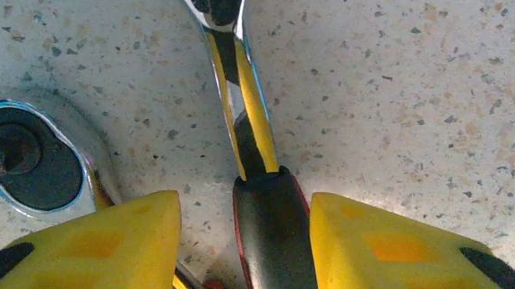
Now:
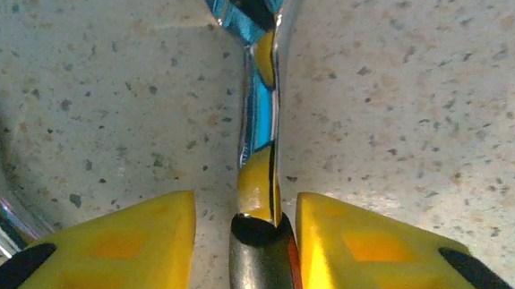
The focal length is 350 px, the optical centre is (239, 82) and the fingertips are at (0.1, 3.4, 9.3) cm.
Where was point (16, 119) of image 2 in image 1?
[126, 144]
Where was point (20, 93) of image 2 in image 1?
[131, 120]
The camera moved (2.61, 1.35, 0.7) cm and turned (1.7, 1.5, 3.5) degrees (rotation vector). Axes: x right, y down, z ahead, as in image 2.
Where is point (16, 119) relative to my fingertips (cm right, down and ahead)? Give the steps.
In image 1: (126, 144)
Lens distortion: small
With the camera's turn undone = (126, 144) rotated by (-1.7, -1.5, -3.5) degrees = (119, 163)
Shift in x = 119 - 16 = 103 px
Pixels from centre = 119 - 239 = -120 px
Depth = (focal length × move right - pixels from centre × move ahead) / shift = (350 × 2.61 - (-120) × 0.7) / 103 = (913.5 - (-84)) / 103 = 997.5 / 103 = 9.7 cm
Right of the camera = (x - centre x) × depth / focal length = (16 - 239) × 9.7 / 350 = -6.2 cm
Down from the camera = (y - centre y) × depth / focal length = (119 - 82) × 9.7 / 350 = 1.0 cm
From the fingertips = (right, down, depth) - fingertips = (-6.2, 1.0, 9.7) - (0.1, 3.4, 9.3) = (-6.3, -2.4, 0.4) cm
Between the fingers? no
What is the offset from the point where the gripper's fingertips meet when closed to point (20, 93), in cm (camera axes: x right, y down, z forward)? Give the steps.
In image 1: (131, 120)
Lens distortion: small
With the camera's turn undone = (131, 120) rotated by (-1.7, -1.5, -3.5) degrees = (123, 138)
Shift in x = 123 - 20 = 103 px
Pixels from centre = 123 - 239 = -116 px
Depth = (focal length × move right - pixels from centre × move ahead) / shift = (350 × 2.61 - (-116) × 0.7) / 103 = (913.5 - (-81.2)) / 103 = 994.7 / 103 = 9.7 cm
Right of the camera = (x - centre x) × depth / focal length = (20 - 239) × 9.7 / 350 = -6.1 cm
Down from the camera = (y - centre y) × depth / focal length = (93 - 82) × 9.7 / 350 = 0.3 cm
From the fingertips = (right, down, depth) - fingertips = (-6.1, 0.3, 9.7) - (0.1, 3.4, 9.3) = (-6.2, -3.1, 0.4) cm
Between the fingers? no
